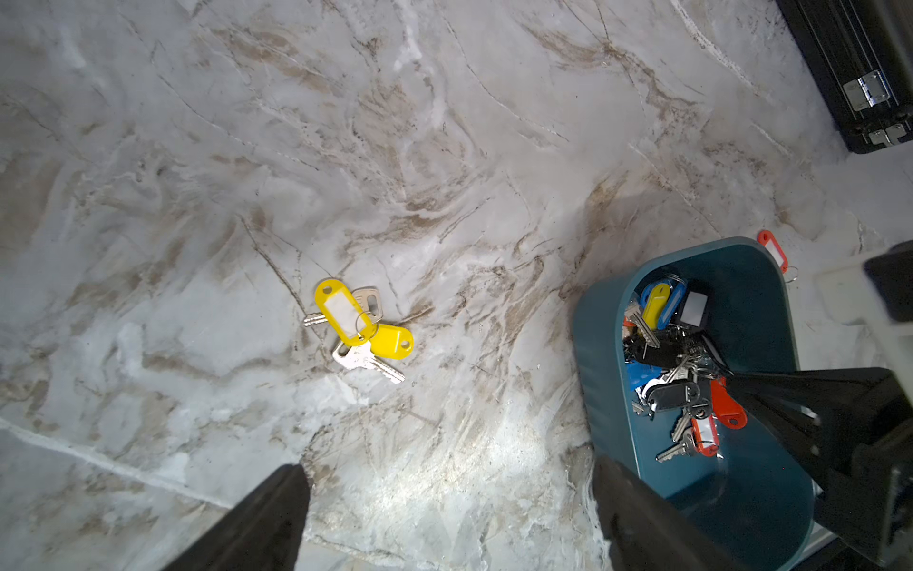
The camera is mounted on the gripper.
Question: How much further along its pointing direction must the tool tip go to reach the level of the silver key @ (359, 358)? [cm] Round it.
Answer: 12 centimetres.

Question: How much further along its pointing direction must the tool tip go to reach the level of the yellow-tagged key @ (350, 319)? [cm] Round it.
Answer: 12 centimetres.

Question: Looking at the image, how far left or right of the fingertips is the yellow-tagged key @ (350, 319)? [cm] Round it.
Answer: Left by 7 centimetres.

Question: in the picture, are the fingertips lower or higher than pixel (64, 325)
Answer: Lower.

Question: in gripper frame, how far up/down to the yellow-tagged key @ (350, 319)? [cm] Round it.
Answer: Down by 2 centimetres.

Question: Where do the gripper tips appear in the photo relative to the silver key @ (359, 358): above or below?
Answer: Below.

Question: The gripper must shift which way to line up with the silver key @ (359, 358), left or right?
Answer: Left.

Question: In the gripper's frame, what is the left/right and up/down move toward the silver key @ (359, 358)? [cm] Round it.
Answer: Left by 6 centimetres; down by 5 centimetres.

